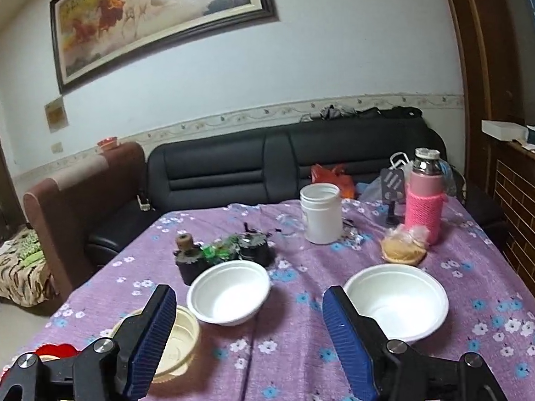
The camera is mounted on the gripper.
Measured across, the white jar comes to 7.9 centimeters.
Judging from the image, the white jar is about 12.7 centimeters long.
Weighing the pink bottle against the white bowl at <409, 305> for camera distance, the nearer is the white bowl.
